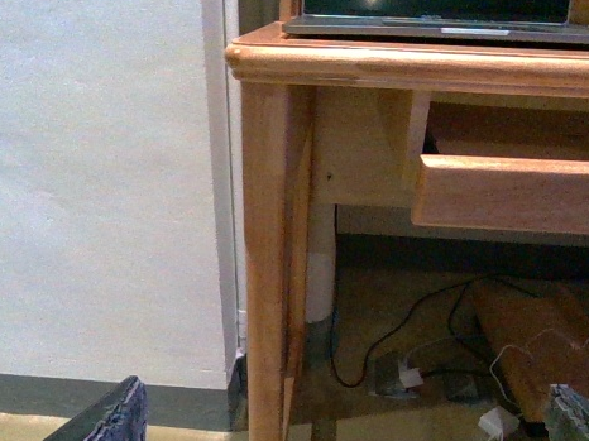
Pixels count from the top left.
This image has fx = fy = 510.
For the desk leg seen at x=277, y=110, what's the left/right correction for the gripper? left: 26 millimeters
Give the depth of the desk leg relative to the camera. 401 millimeters
